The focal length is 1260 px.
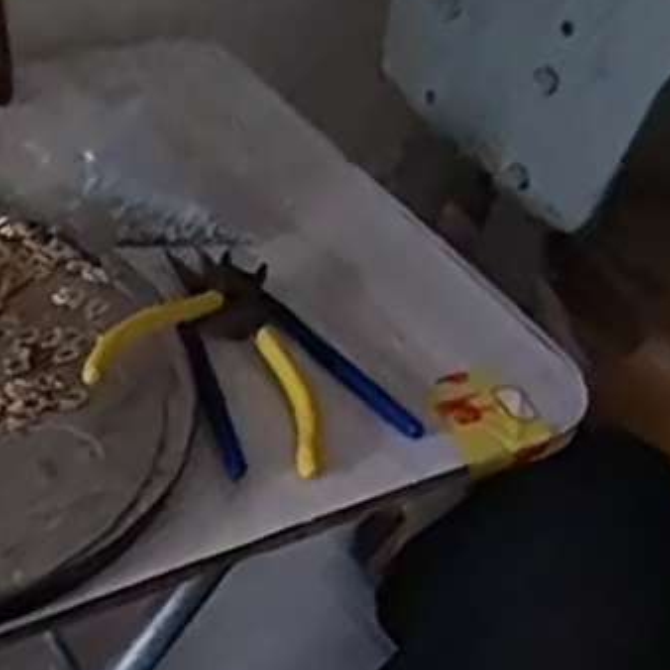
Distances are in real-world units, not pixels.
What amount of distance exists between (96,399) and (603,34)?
34.5 cm

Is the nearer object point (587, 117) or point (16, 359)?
point (16, 359)

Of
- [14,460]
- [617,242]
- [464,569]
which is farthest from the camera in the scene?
[617,242]

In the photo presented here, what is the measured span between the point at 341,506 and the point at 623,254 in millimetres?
551

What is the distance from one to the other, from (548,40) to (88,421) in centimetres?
36.1

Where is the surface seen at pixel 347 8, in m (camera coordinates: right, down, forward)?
(0.006, -0.210, 0.851)

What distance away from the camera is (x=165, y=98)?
72.4 centimetres

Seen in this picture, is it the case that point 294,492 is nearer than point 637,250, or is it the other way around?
point 294,492

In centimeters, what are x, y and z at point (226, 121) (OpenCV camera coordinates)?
(-6.2, -11.9, 72.4)

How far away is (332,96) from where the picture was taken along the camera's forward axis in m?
0.89

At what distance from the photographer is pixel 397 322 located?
0.60m

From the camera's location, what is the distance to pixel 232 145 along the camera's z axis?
28.23 inches

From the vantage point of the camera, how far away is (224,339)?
22.28 inches

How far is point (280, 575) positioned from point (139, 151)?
1.583 feet

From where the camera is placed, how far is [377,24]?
2.772 ft

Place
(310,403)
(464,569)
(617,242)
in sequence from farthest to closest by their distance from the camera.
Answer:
(617,242), (464,569), (310,403)

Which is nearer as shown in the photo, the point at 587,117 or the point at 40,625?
the point at 40,625

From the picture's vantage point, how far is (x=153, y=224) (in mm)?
626

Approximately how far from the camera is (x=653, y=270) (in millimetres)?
994

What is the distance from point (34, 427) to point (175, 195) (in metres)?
0.17

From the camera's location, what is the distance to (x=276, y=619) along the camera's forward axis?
996mm

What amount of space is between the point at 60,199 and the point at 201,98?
160mm

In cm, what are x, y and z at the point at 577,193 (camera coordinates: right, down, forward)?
(13.4, -7.8, 74.5)
